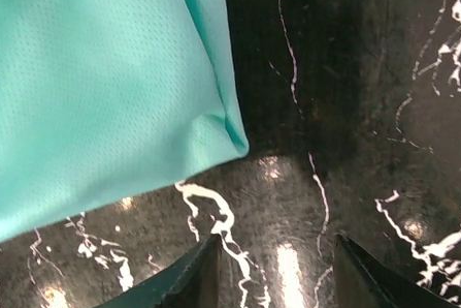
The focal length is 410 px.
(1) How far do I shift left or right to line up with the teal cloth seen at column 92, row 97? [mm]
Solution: left by 52 mm
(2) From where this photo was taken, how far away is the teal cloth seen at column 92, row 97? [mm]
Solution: ~115 mm
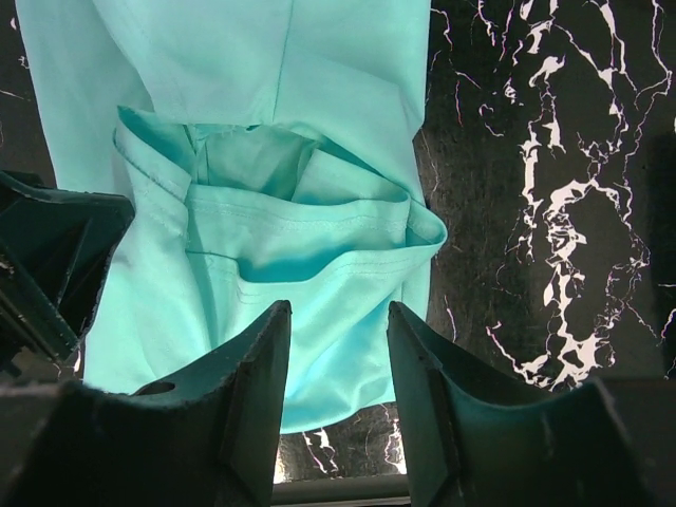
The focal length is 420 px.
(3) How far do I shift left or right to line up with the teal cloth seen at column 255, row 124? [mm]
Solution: left by 45 mm
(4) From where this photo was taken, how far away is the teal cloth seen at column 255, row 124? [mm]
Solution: ~222 mm
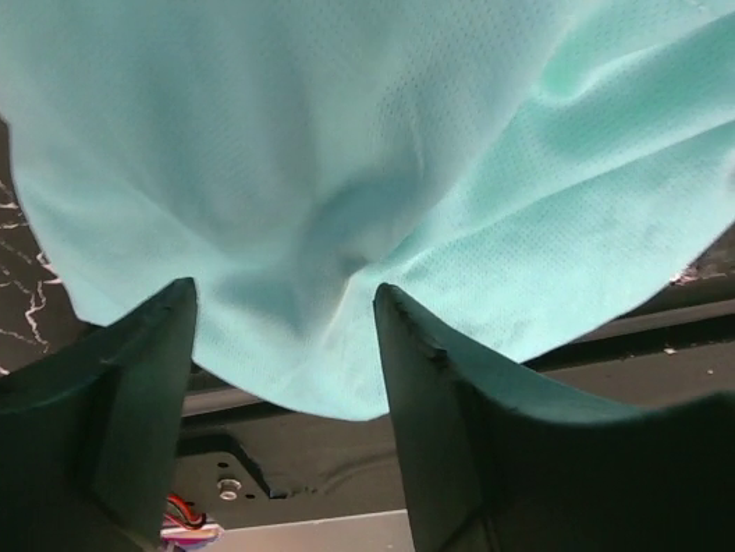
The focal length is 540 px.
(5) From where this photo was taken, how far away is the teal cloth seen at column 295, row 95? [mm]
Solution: ~141 mm
